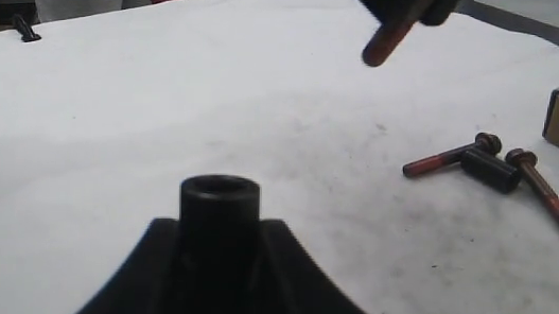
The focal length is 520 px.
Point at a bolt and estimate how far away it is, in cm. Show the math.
Position in the image: (489, 142)
Endpoints: (404, 167), (500, 140)
Size in the image = √((500 - 404)² + (167 - 140)²) = 100 px
Actual size ≈ 7.5 cm
Depth = focal length × actual size / size in the image = 520 × 7.5 / 100 = 39.0 cm
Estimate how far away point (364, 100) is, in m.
0.475
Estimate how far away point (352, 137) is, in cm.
42.2
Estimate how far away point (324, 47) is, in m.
0.590
